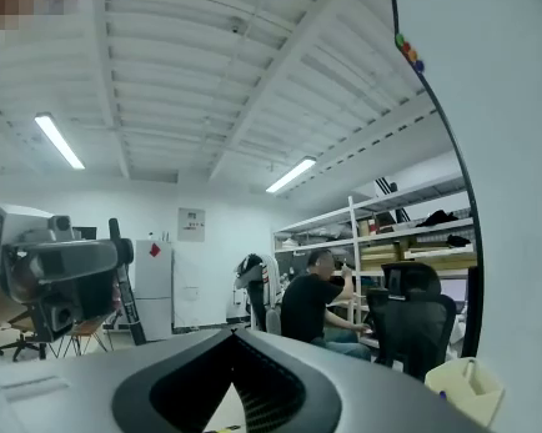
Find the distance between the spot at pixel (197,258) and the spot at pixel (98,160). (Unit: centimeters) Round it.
Straight line: 242 cm.
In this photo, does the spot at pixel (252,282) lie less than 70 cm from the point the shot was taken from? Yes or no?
No
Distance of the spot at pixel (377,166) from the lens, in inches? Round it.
Close to 108 in.
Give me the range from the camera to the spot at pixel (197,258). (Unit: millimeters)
About 2881 mm.
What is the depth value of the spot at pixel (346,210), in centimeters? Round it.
Maybe 245 cm.
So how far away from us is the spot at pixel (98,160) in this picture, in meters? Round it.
Around 2.33 m.
